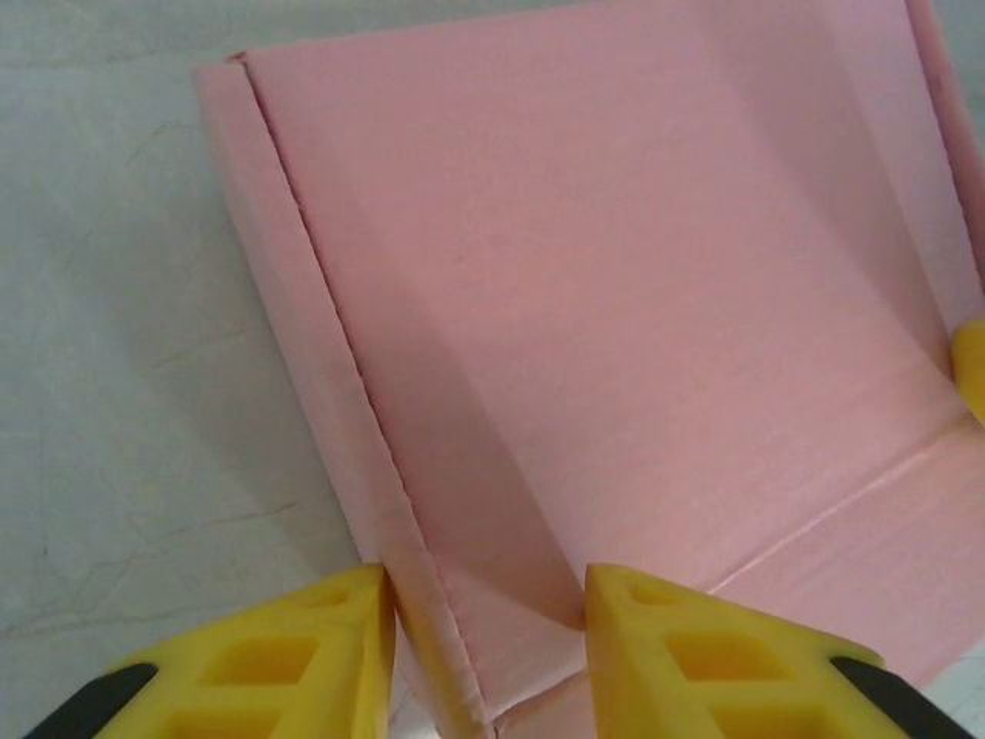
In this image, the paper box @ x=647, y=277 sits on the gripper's right.
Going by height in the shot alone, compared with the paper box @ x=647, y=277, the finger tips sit lower.
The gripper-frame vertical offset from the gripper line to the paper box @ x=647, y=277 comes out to 41 mm up.
